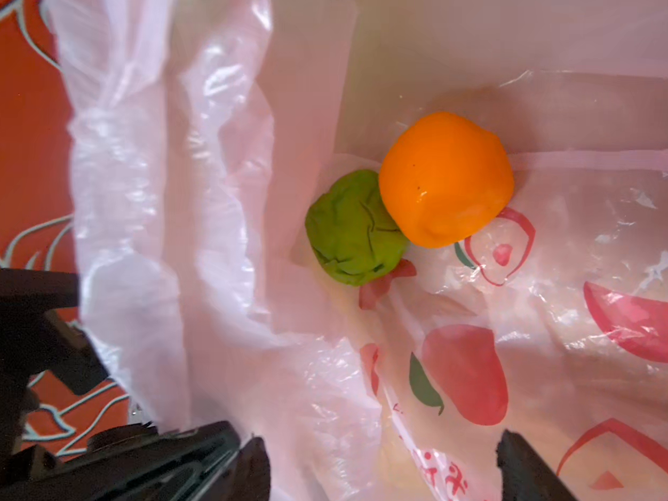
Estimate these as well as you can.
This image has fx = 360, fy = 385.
**Question:** Checking: how far is the orange fruit at (446, 172) from my camera right now (centimetres)?
**Answer:** 17.8 centimetres.

**Question:** Any idea how wide the orange fruit at (446, 172) is (centimetres)?
**Answer:** 6.7 centimetres.

**Question:** What's the distance from my viewpoint to the green fruit at (357, 239) (centimetres)?
**Answer:** 22.7 centimetres.

**Question:** From where this photo was taken, how far away is the plastic bag (centimetres)?
**Answer:** 17.2 centimetres.

